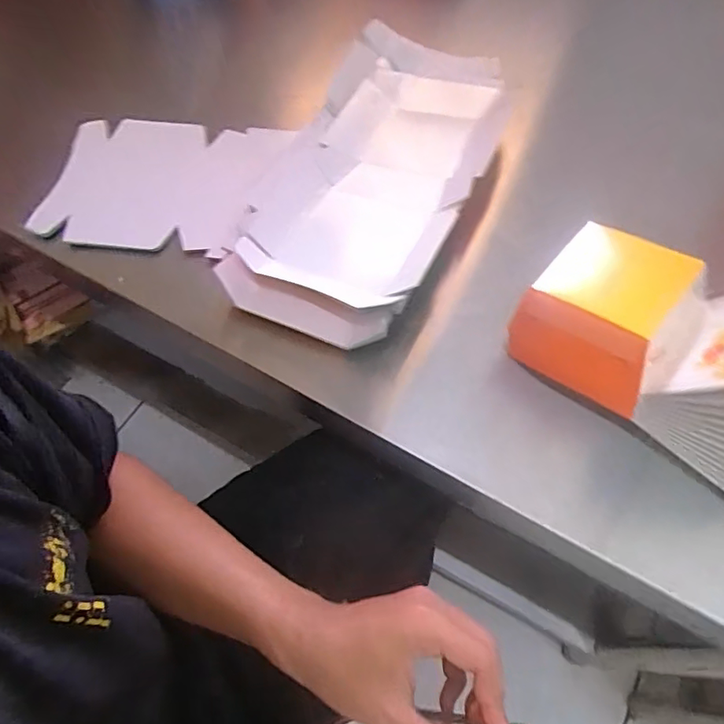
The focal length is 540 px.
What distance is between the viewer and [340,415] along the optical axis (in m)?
0.45

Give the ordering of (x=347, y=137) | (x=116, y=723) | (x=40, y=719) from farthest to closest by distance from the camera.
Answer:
(x=347, y=137), (x=116, y=723), (x=40, y=719)

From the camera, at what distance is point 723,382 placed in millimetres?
335

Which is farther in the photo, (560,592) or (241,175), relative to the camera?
(560,592)

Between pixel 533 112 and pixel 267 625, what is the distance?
104.9 centimetres

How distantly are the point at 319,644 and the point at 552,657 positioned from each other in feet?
3.04

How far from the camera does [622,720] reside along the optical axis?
97.7 centimetres

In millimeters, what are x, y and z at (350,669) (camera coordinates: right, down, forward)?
(-7, 186, 328)

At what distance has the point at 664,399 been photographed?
0.37 metres

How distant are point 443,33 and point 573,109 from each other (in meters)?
0.30

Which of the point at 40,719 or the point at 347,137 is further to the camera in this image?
the point at 347,137

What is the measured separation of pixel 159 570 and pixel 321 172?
0.39 meters

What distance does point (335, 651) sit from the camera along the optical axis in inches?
13.14

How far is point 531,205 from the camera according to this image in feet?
3.95

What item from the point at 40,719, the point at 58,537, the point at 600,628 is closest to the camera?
the point at 40,719

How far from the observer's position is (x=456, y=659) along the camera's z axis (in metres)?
0.32

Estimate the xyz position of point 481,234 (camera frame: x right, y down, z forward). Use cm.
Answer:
(27.4, -29.4, 124.4)

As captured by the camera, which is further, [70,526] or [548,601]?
[548,601]

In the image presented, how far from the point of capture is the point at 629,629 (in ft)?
2.64

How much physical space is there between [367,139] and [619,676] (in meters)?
1.06

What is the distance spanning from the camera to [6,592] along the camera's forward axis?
0.23 metres

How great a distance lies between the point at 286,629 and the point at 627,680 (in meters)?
0.96

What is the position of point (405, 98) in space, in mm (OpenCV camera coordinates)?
(47, -284, 585)
